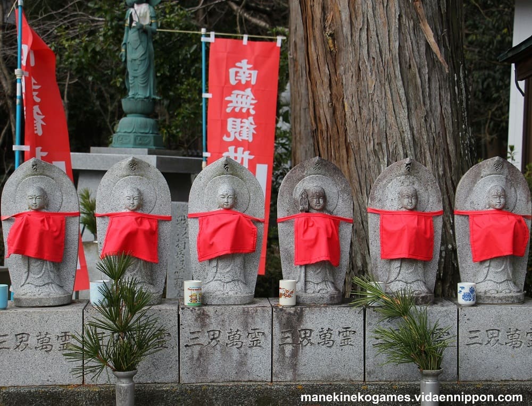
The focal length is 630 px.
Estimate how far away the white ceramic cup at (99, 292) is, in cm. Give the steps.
Opposite edges: (98, 279), (98, 305)
Physical size ≈ 15.9 cm
Size in the image = 305 - 279 = 26 px
Depth = focal length · physical size / size in the image = 630 · 15.9 / 26 = 385.3 cm
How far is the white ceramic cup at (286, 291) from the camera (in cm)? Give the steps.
Opposite edges: (287, 279), (287, 306)
Physical size ≈ 17.4 cm
Size in the image = 306 - 279 = 27 px
Depth = focal length · physical size / size in the image = 630 · 17.4 / 27 = 406.0 cm
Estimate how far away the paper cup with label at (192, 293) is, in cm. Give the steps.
Opposite edges: (192, 280), (192, 306)
Physical size ≈ 16.9 cm
Size in the image = 306 - 280 = 26 px
Depth = focal length · physical size / size in the image = 630 · 16.9 / 26 = 409.5 cm
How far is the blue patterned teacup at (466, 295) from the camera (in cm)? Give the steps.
Opposite edges: (466, 282), (466, 306)
Physical size ≈ 15.6 cm
Size in the image = 306 - 282 = 24 px
Depth = focal length · physical size / size in the image = 630 · 15.6 / 24 = 409.5 cm
